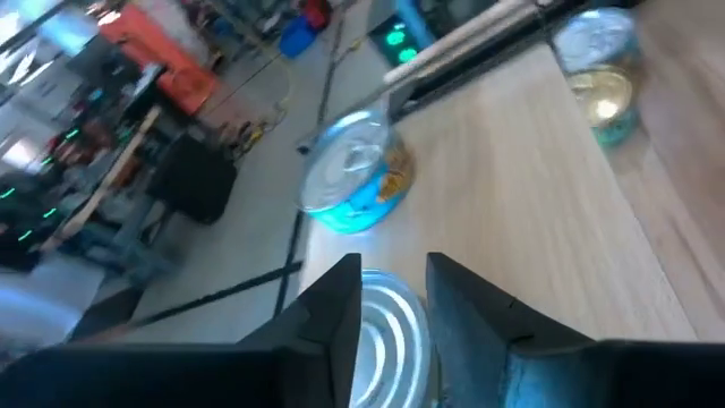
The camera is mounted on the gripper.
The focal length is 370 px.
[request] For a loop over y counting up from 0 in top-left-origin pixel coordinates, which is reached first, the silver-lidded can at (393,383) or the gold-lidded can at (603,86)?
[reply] the gold-lidded can
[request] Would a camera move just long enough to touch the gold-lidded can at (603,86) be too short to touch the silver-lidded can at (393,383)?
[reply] no
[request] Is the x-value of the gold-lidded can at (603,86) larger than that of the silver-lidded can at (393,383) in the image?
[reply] yes
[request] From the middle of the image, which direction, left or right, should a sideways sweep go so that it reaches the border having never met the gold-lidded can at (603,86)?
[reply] left
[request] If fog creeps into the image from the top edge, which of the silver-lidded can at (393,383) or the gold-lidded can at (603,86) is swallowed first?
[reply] the gold-lidded can
